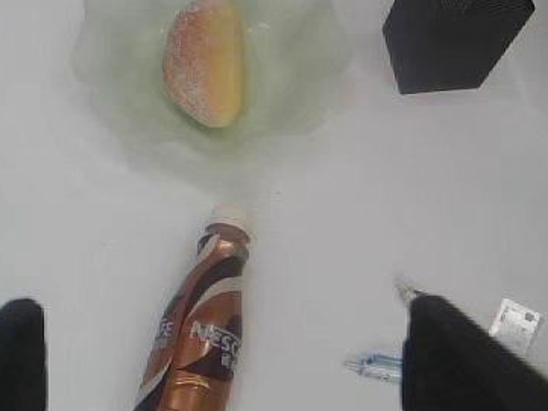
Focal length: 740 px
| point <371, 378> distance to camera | 54.7 centimetres |
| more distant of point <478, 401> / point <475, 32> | point <475, 32> |
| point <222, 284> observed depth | 50.8 centimetres |
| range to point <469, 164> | 62.8 centimetres |
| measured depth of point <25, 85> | 60.4 centimetres |
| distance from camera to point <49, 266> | 54.7 centimetres |
